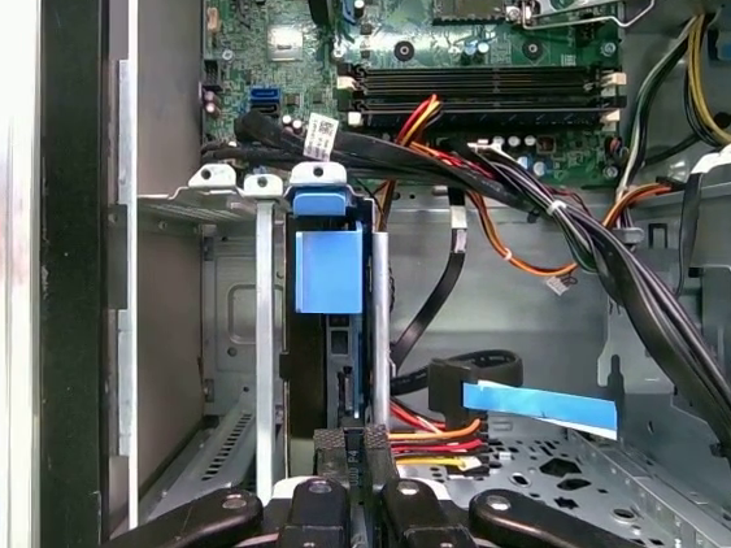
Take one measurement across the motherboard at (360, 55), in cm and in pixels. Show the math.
Real span ~ 24.4 cm
Opposite edges: (204, 54), (618, 58)
Span in pixels = sqrt((618 - 204)**2 + (58 - 54)**2) = 414 px
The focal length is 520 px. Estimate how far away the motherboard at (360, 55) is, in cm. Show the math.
Depth = focal length * real span / span in pixels = 520 * 24.4 / 414 = 30.6 cm
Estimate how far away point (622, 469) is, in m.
0.26
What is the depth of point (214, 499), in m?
0.10
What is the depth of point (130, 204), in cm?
15.7
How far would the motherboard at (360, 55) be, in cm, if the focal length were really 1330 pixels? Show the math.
Depth = focal length * real span / span in pixels = 1330 * 24.4 / 414 = 78.4 cm
